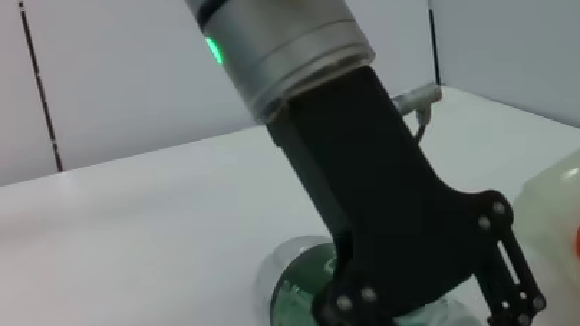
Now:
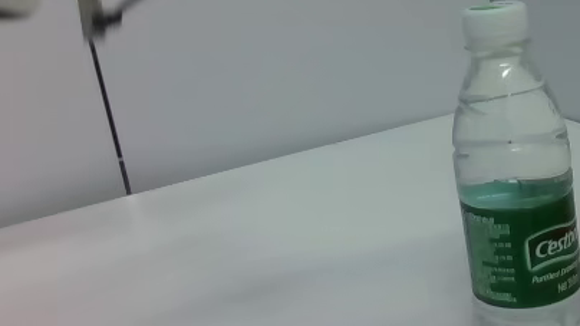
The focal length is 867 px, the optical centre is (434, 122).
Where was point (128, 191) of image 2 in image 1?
[60, 169]
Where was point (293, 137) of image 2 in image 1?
[229, 116]
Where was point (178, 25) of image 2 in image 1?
[113, 2]
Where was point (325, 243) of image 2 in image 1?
[258, 218]
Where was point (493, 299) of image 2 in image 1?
hidden
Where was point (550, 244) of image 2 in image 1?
hidden
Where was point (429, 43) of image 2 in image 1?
[366, 27]
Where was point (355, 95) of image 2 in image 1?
hidden
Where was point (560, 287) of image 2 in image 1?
hidden
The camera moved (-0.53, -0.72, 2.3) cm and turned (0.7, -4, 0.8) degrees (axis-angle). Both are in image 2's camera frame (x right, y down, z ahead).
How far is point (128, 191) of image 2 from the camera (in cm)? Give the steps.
Match in image 1: (60, 169)
Lens distortion: small
Without the rotation = (60, 169) rotated by (-0.7, 4, -0.8) degrees = (130, 183)
Parallax in y = 183 − 191 = -8 px, too small to triangulate
Depth ≈ 84.4 cm
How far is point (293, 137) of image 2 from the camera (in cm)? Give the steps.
Match in image 1: (229, 116)
Lens distortion: small
Without the rotation = (229, 116) rotated by (-0.7, 4, -0.8) degrees = (292, 129)
Parallax in y = 129 − 137 = -8 px, too small to triangulate
Depth ≈ 89.1 cm
